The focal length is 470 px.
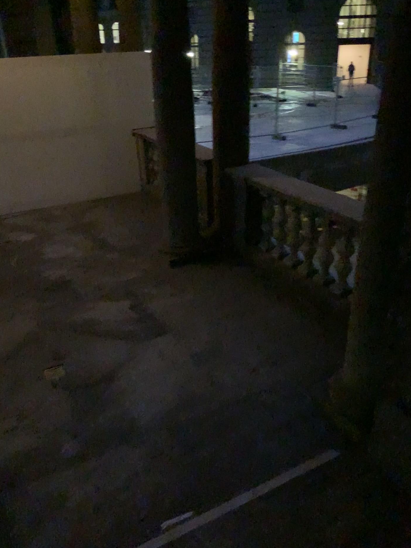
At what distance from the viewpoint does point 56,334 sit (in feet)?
13.4

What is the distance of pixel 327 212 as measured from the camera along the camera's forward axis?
393cm

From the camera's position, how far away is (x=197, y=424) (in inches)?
121

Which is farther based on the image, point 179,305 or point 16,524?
point 179,305

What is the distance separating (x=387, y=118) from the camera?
2219 mm

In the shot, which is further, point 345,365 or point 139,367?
point 139,367

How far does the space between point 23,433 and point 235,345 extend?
1.70 m

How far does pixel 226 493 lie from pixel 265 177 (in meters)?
3.05

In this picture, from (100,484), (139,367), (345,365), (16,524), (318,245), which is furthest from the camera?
(318,245)

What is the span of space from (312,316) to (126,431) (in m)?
1.95

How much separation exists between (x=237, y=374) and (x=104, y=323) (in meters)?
1.37

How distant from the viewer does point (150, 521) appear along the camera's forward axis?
8.02ft

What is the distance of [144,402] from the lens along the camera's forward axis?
3.29 meters

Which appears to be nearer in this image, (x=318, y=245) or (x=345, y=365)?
(x=345, y=365)

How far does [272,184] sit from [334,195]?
781 millimetres

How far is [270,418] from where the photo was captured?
3121 millimetres

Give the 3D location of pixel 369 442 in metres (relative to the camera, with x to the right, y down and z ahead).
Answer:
(0.84, 0.86, 2.41)

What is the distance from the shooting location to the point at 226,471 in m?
2.74

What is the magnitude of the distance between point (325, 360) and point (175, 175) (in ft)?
8.04

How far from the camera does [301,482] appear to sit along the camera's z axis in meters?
2.50

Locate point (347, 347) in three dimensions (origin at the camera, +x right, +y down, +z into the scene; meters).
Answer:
(0.88, 0.46, 2.91)

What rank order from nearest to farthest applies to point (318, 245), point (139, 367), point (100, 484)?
point (100, 484), point (139, 367), point (318, 245)

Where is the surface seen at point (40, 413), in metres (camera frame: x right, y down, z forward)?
(-1.12, 0.95, 3.20)
